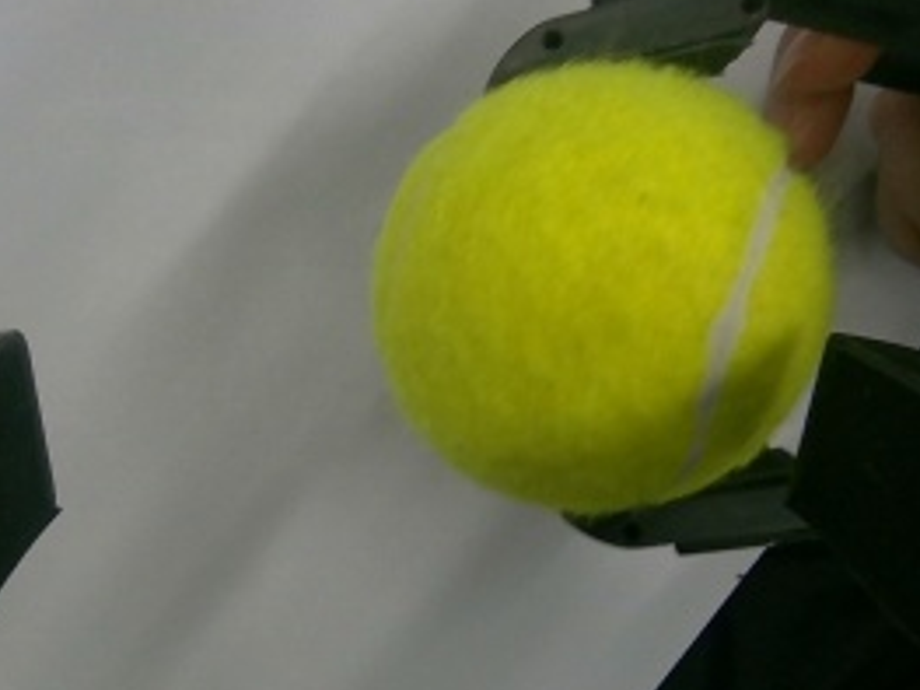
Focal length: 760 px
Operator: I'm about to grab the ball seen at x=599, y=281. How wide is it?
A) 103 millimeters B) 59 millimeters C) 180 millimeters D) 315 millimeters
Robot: B
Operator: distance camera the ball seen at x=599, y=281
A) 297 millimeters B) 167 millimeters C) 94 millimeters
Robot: C
